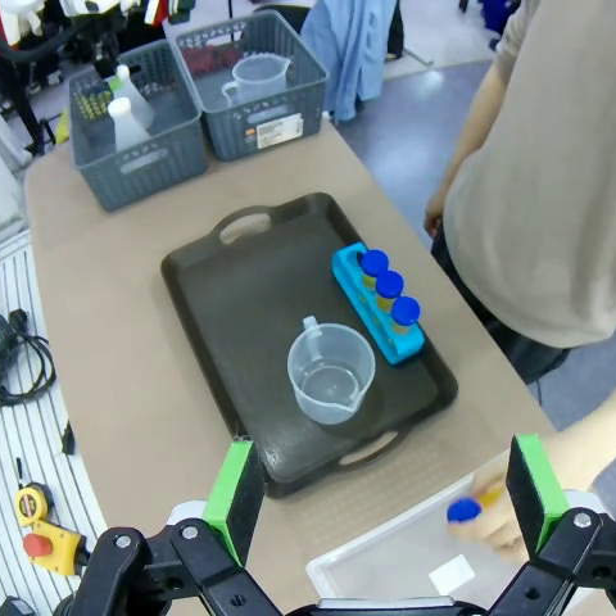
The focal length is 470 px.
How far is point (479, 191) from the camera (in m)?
0.637
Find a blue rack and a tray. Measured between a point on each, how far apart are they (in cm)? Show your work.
Blue rack: at (398, 347), depth ≈ 58.6 cm
Tray: at (244, 289), depth ≈ 65.6 cm
Offset in the image plane ≈ 23.2 cm
Depth offset = 65.6 - 58.6 = 7.0 cm
Straight-line distance = sqrt(offset in the image plane^2 + depth offset^2) = sqrt(23.2^2 + 7.0^2) = 24.2 cm
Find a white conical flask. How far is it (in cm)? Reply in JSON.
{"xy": [130, 134], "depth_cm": 66.6}
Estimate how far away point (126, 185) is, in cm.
66.8
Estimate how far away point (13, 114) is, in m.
1.939
